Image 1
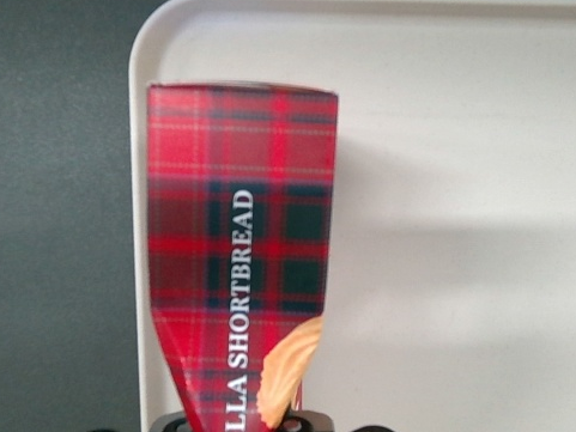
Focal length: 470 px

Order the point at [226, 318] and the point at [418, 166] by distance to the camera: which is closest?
point at [226, 318]
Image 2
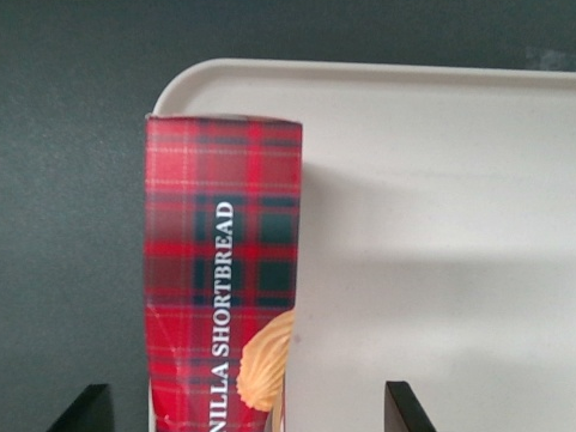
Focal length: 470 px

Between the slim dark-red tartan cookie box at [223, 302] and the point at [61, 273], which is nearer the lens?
slim dark-red tartan cookie box at [223, 302]
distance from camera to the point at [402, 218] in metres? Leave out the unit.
0.226
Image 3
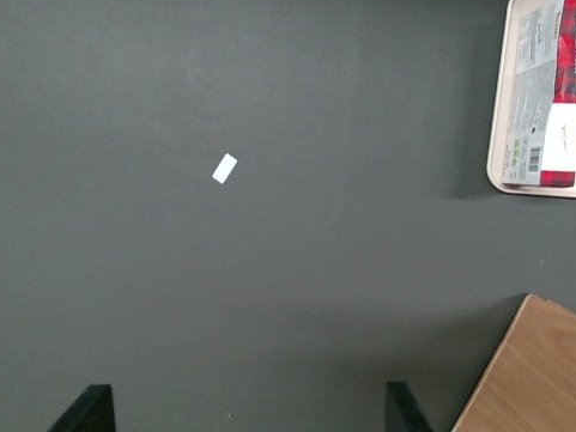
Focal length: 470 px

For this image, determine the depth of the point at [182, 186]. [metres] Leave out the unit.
0.623
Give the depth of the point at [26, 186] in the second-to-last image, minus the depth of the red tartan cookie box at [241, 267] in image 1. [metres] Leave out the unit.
0.113
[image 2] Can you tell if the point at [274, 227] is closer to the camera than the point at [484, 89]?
Yes
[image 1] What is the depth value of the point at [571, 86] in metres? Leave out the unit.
0.220
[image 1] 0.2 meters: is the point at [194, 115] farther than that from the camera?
No
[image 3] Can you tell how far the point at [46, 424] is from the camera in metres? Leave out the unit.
0.654
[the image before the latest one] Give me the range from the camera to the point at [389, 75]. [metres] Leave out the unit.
0.223
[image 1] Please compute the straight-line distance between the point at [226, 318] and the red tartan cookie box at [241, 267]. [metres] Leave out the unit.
0.012
